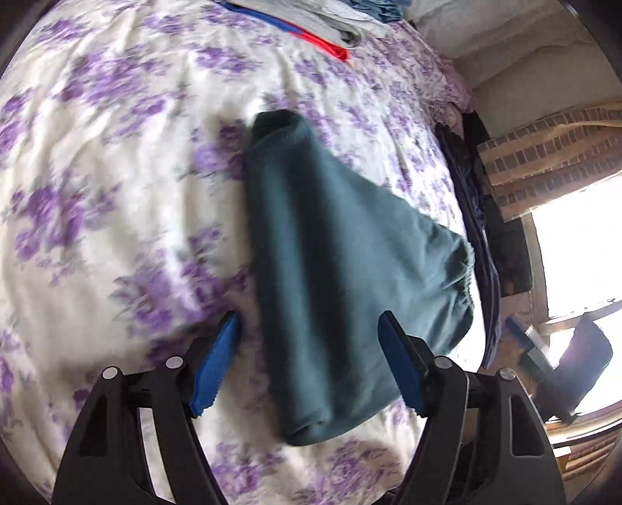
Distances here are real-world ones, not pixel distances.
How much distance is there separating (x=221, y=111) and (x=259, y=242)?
0.090 metres

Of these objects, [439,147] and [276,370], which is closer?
[276,370]

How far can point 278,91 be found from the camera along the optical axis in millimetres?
161

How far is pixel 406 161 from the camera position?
0.297m

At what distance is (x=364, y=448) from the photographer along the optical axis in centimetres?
13.0

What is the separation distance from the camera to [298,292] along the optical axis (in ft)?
0.419

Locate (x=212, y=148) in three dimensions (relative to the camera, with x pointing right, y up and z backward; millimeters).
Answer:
(-54, 60, -118)

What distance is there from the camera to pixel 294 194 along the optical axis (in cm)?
13.3

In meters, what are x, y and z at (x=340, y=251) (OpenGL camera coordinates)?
(0.018, 0.002, -0.136)

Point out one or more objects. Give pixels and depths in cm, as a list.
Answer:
- floral bedspread [116, 163]: 7.9 cm
- teal pants [342, 280]: 13.4 cm

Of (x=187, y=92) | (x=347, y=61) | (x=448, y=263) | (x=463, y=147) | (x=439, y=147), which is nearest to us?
(x=187, y=92)

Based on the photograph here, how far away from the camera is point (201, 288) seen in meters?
0.101

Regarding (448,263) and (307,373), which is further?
(448,263)

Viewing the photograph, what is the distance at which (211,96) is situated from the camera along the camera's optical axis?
121 millimetres

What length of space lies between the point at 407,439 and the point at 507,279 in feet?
3.297

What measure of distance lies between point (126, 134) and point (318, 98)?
0.173 meters

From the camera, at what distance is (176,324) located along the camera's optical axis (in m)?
0.089

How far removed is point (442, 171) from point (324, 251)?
45.1 centimetres
